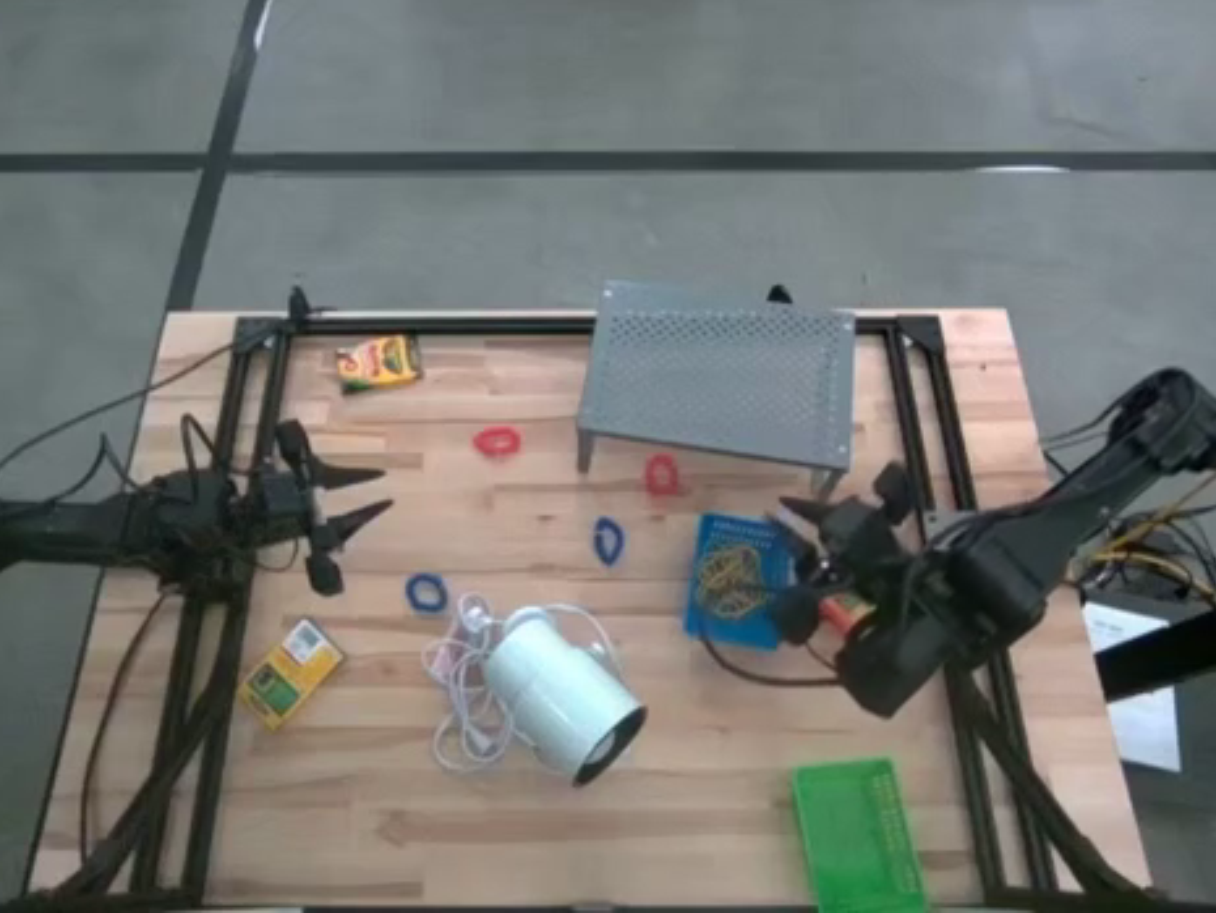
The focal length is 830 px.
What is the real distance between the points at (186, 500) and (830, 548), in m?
0.581
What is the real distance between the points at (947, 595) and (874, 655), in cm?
9.6
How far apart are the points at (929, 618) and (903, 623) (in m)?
0.020
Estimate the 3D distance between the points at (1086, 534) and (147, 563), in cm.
85.9
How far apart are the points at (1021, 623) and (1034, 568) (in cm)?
4.2
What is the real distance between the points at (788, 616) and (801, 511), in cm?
11.7
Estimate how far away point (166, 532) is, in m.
0.822
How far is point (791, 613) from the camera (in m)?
0.720
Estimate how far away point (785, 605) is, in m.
0.723
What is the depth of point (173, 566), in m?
0.893
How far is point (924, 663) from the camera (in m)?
0.637
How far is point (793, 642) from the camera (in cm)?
74.7
